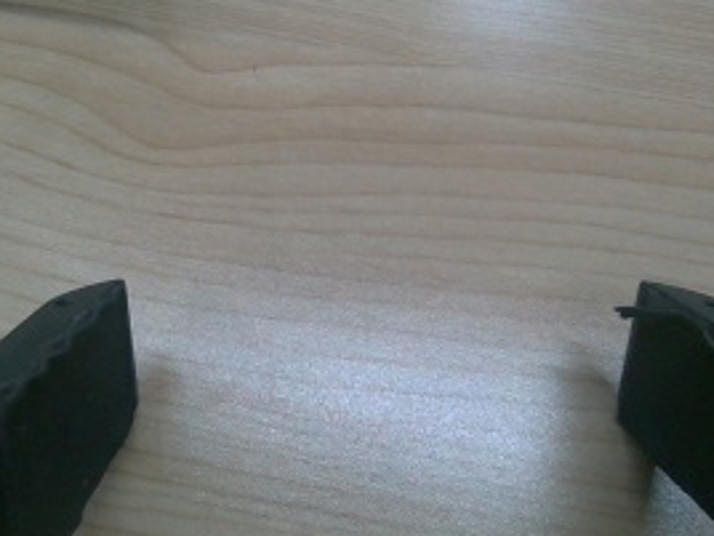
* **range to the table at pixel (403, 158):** 128 millimeters.
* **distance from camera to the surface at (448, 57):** 144 millimeters.
